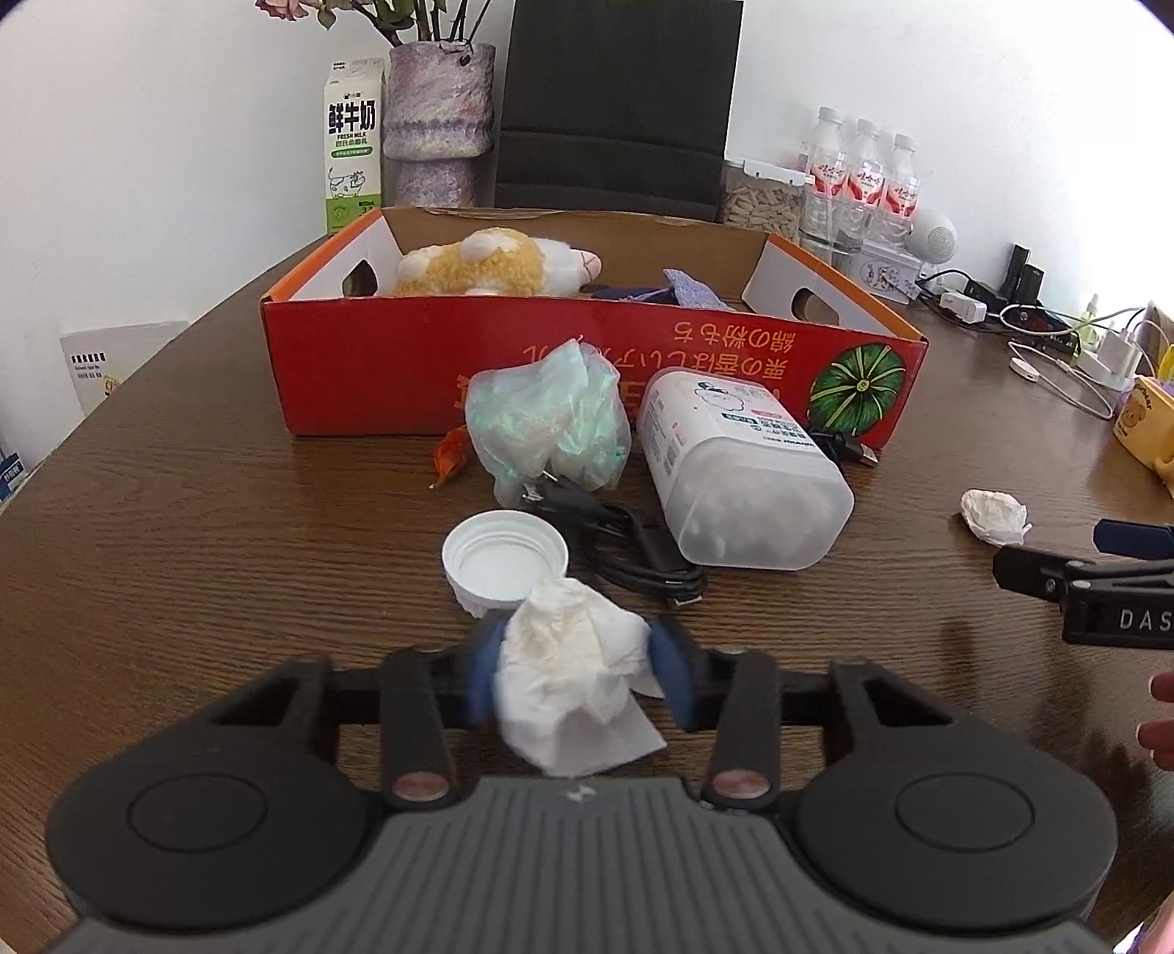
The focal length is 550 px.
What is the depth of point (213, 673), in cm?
14.2
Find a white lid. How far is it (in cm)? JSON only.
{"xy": [505, 559], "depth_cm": 17.5}
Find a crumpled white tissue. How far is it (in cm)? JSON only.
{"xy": [573, 682], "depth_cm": 12.5}
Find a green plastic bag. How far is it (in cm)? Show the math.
Position in the image: (547, 422)
Edge pixels: (470, 437), (624, 407)
Size in pixels = sqrt((624 - 470)^2 + (437 - 407)^2) = 157 px
Real size: about 5.7 cm
Distance from the camera = focal length * real size / size in pixels = 550 * 5.7 / 157 = 20.0 cm
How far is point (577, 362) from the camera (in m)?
0.19
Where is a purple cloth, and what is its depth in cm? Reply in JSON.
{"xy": [686, 290], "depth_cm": 32.1}
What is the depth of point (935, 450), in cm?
29.3
